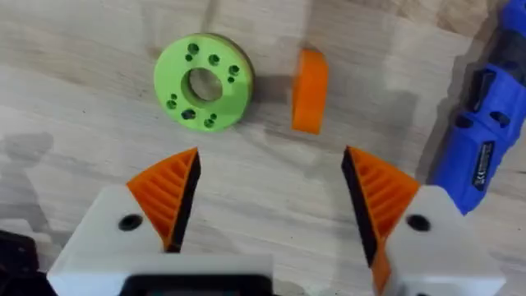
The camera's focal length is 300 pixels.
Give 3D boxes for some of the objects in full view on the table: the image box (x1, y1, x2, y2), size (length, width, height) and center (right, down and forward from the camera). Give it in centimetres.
1. orange plastic block: [292, 49, 328, 134], [4.2, 2.3, 8.8], [3.6, -5.1, 23.6] cm
2. green plastic disc: [155, 34, 253, 132], [8.8, 8.5, 2.1], [-5.2, -6.1, 27.6] cm

